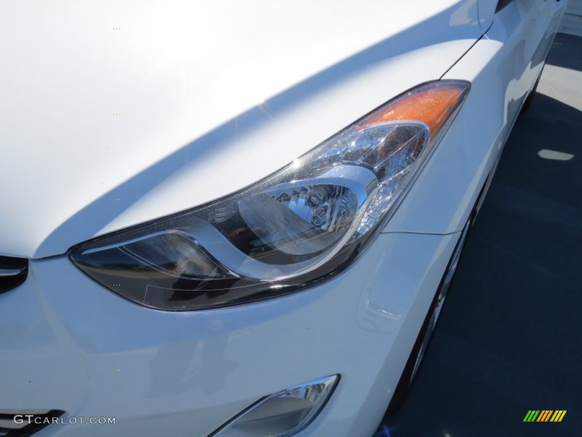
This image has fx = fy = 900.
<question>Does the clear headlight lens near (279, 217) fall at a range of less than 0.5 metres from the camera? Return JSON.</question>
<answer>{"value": false}</answer>
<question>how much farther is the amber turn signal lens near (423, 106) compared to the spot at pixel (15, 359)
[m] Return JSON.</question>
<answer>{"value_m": 0.19}</answer>
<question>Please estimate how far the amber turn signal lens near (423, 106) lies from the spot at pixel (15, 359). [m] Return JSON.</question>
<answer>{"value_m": 0.72}</answer>
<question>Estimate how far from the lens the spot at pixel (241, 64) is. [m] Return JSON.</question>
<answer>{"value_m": 1.46}</answer>
